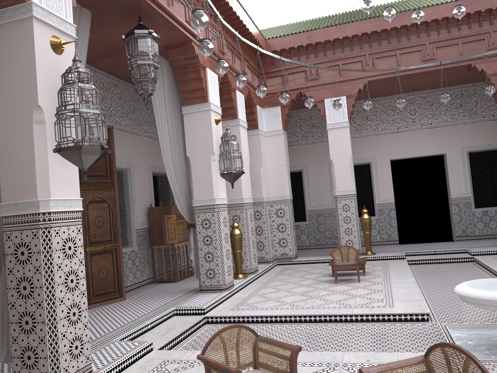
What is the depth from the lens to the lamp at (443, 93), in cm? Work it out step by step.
Edge pixels: (441, 61), (441, 101)
Physical span across the line of sight ≈ 34.6 cm
Apparent span = 101 - 61 = 40 px
Focal length ≈ 430 px
Depth = focal length · physical span / apparent span = 430 · 34.6 / 40 = 371.9 cm
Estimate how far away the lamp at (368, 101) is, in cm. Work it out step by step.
Edge pixels: (365, 74), (365, 110)
Physical span across the line of sight ≈ 31.4 cm
Apparent span = 110 - 74 = 36 px
Depth = focal length · physical span / apparent span = 430 · 31.4 / 36 = 375.1 cm
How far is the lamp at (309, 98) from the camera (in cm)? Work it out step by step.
Edge pixels: (305, 68), (313, 105)
Physical span across the line of sight ≈ 30.6 cm
Apparent span = √((313 - 305)² + (105 - 68)²) = 38 px
Depth = focal length · physical span / apparent span = 430 · 30.6 / 38 = 346.3 cm
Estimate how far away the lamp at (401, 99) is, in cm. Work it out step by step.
Edge pixels: (397, 68), (399, 108)
Physical span across the line of sight ≈ 35.0 cm
Apparent span = √((399 - 397)² + (108 - 68)²) = 40 px
Depth = focal length · physical span / apparent span = 430 · 35.0 / 40 = 376.2 cm
